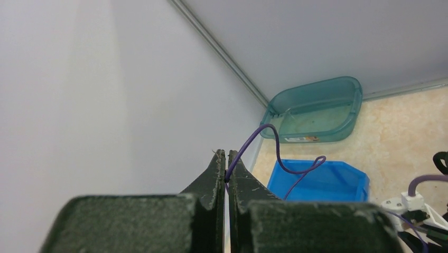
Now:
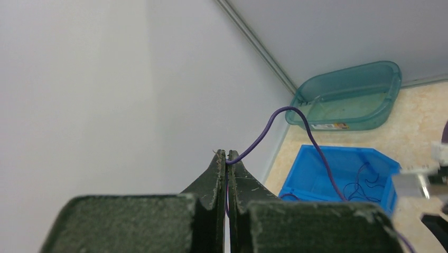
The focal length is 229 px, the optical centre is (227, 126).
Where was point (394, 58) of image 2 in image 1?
[355, 73]
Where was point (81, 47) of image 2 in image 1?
[43, 70]
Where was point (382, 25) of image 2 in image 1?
[342, 45]
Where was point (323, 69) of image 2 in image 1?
[292, 83]
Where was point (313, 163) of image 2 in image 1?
[288, 176]
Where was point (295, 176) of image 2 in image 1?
[272, 190]
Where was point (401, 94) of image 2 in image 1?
[363, 107]
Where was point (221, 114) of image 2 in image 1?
[196, 132]
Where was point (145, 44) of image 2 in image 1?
[114, 64]
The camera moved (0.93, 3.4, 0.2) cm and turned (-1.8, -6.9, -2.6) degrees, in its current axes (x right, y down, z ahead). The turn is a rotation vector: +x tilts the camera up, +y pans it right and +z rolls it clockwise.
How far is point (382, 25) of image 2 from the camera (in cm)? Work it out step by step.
Same point in image 1: (342, 45)
Lens distortion: small
Corrected for the turn = (342, 45) rotated by (1.8, 6.9, 2.6) degrees = (385, 37)
Parallax in y = 37 - 25 = 12 px
Pixels from centre = 37 - 126 = -89 px
Depth = (focal length * move down - pixels from centre * move ahead) / parallax = (229 * 3.4 - (-89) * 0.2) / 12 = (778.6 - (-17.8)) / 12 = 796.4 / 12 = 66.4 cm
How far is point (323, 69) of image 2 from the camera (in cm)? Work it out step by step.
Same point in image 1: (292, 83)
Lens distortion: small
Corrected for the turn = (292, 83) rotated by (1.8, 6.9, 2.6) degrees = (326, 77)
Parallax in y = 77 - 69 = 8 px, too small to triangulate
Depth by eye ≈ 87.3 cm
